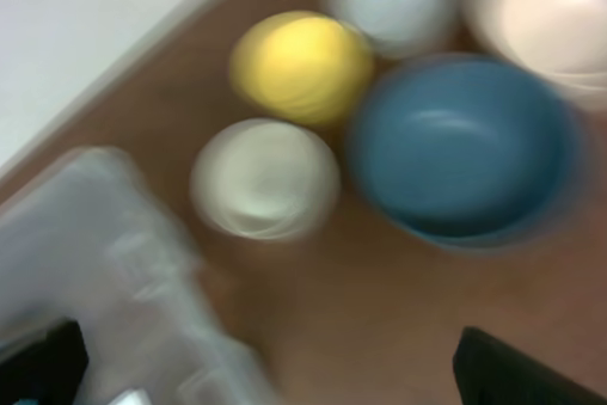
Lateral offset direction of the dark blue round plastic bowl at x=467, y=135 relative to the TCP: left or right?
right
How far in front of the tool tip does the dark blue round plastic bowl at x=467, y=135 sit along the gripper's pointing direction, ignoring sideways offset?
30.4 centimeters
